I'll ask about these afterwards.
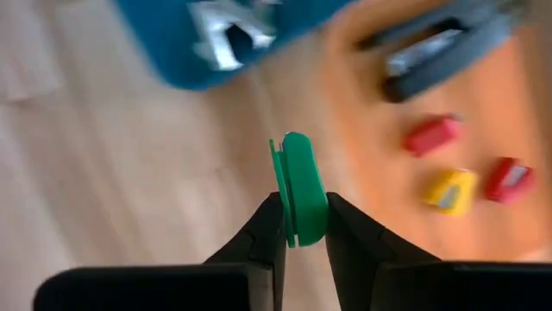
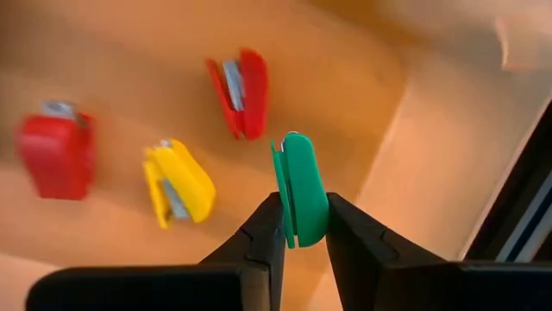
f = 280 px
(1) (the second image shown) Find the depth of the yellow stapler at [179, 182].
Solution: In camera coordinates, the yellow stapler at [179, 182] has a depth of 129 mm.
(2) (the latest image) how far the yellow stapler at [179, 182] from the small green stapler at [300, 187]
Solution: Measured in 3D, the distance from the yellow stapler at [179, 182] to the small green stapler at [300, 187] is 63 mm.
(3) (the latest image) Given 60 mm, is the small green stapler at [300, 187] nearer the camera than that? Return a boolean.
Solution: false
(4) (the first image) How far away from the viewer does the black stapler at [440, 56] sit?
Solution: The black stapler at [440, 56] has a depth from the camera of 193 mm.
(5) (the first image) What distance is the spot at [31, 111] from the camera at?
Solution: The distance from the camera to the spot at [31, 111] is 190 mm.
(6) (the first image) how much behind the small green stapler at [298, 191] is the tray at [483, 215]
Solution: Seen from the camera, the tray at [483, 215] lies further off than the small green stapler at [298, 191] by about 148 mm.
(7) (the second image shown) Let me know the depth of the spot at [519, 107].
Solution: The depth at the spot at [519, 107] is 160 mm.
